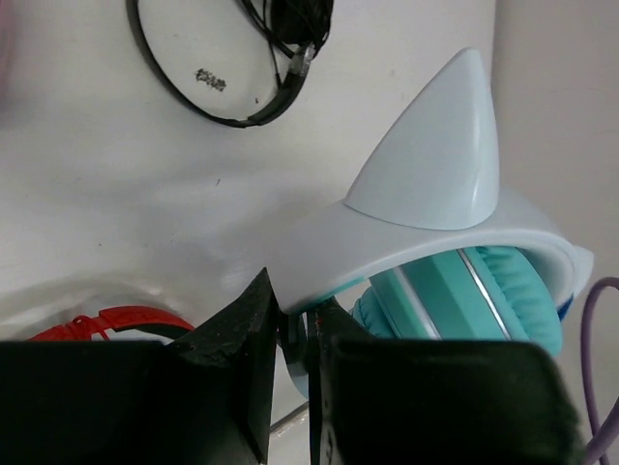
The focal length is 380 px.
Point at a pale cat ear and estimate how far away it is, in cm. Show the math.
Location: (428, 176)
Endpoints: (399, 118), (497, 192)
Apparent size = √((497 - 399)² + (192 - 118)²) = 123 px
Physical size ≈ 3.5 cm
Distance = focal length · physical size / apparent size = 380 · 3.5 / 123 = 10.8 cm
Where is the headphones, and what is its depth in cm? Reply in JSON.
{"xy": [300, 21], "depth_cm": 31.6}
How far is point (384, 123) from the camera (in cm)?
49.4
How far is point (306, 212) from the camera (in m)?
0.429
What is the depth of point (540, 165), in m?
0.655
